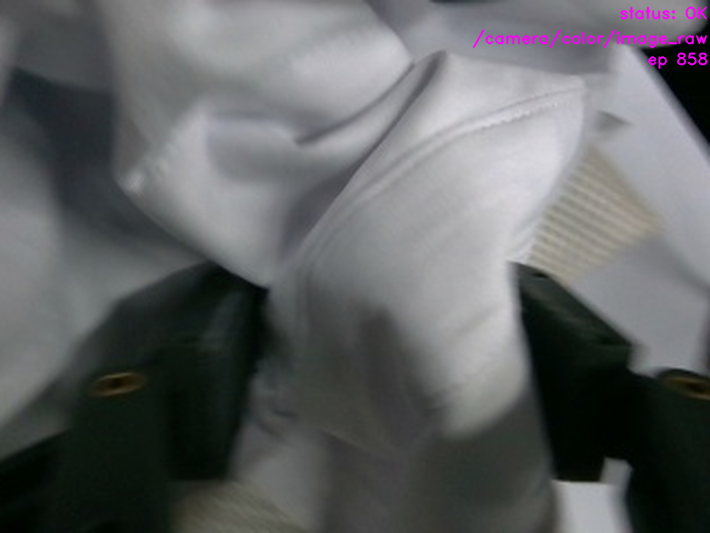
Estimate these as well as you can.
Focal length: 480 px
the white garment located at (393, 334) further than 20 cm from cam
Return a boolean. False
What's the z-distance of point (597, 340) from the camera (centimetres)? 7.3
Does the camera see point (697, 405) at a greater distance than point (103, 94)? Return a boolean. False
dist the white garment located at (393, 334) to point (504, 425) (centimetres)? 2.3
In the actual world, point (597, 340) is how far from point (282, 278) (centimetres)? 5.2
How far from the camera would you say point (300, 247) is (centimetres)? 8.5
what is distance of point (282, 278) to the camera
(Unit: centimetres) 8.9
